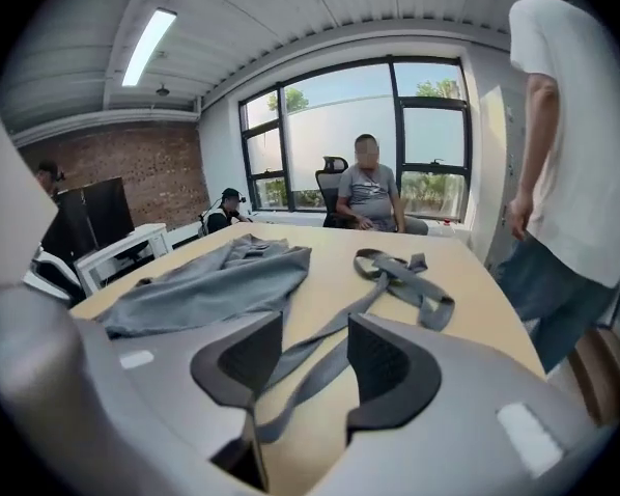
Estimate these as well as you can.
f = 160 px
which one closer to camera, the trailing strap at (x=322, y=365) or the chair at (x=332, y=193)? Answer in a sentence.
Of the trailing strap at (x=322, y=365) and the chair at (x=332, y=193), the lower depth value goes to the trailing strap.
If I drew a straight line from the trailing strap at (x=322, y=365) to the chair at (x=332, y=193), how long would it be? Roughly is fine. Answer in a sentence.
Measured point to point, the trailing strap at (x=322, y=365) and the chair at (x=332, y=193) are 5 feet apart.
How much distance lies between the point at (x=342, y=290) and the point at (x=458, y=183), point to point? Roughly is fine. Answer in a sentence.
As the crow flies, the point at (x=342, y=290) to the point at (x=458, y=183) is 7 feet.
Measure how much further back the point at (x=296, y=220) is relative to the point at (x=342, y=290). Roughly is fine. Answer in a sentence.
Relative to the camera, the point at (x=296, y=220) is deeper than the point at (x=342, y=290) by 7 feet.
